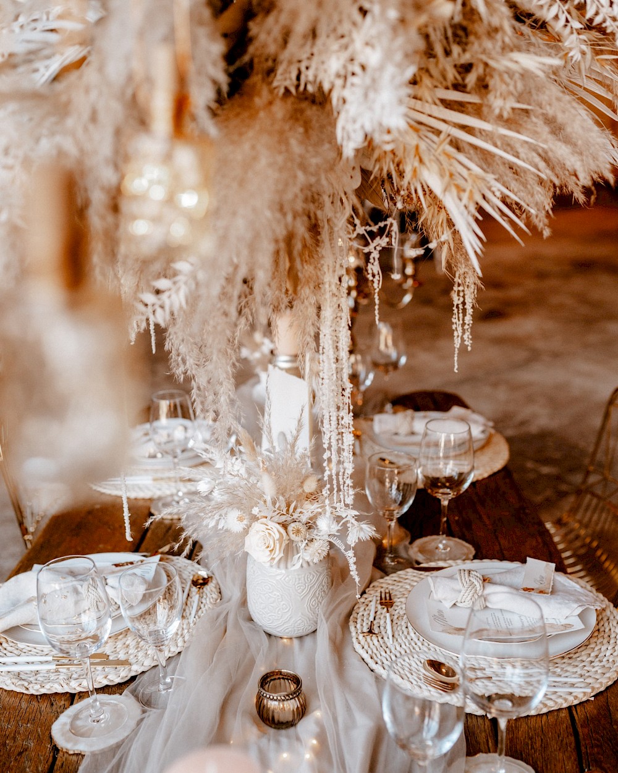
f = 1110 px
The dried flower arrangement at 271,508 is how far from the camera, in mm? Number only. 1523
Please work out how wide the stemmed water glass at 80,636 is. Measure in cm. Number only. 7.7
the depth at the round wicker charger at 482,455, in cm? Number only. 219.8
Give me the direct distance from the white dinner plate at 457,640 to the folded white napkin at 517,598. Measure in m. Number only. 0.100
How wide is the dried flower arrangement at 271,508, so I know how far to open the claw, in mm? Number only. 253
